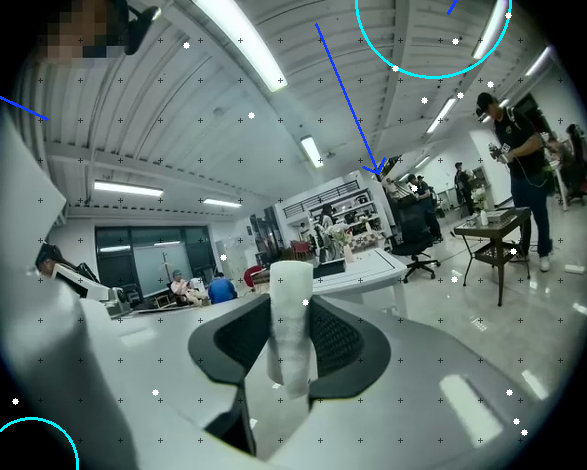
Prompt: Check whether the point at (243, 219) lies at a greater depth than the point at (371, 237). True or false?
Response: true

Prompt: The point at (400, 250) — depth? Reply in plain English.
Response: Somewhere near 172 centimetres.

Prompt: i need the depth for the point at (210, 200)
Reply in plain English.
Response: It's 297 centimetres away.

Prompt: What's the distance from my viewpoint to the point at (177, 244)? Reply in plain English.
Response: It's 367 centimetres away.

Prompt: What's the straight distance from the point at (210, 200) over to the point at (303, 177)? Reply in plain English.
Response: That's roughly 282 centimetres.

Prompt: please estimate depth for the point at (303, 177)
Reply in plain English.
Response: The depth is 430 centimetres.

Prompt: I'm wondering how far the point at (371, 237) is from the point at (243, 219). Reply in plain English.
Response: 503 centimetres or so.

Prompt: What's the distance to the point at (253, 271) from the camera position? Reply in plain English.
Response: It's about 296 centimetres away.

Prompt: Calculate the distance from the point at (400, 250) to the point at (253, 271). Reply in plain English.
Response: 281 centimetres or so.

